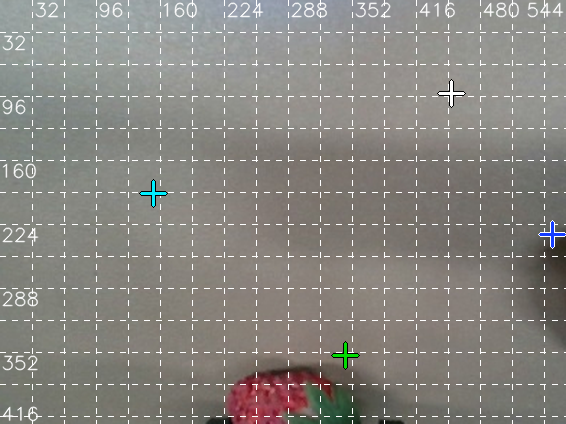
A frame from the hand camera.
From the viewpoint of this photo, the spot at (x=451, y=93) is five inches away.
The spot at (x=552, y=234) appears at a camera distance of six inches.
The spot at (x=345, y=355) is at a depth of six inches.
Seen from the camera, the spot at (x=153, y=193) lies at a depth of six inches.
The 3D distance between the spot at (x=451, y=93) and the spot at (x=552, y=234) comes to two inches.
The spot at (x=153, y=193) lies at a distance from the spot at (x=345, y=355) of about three inches.
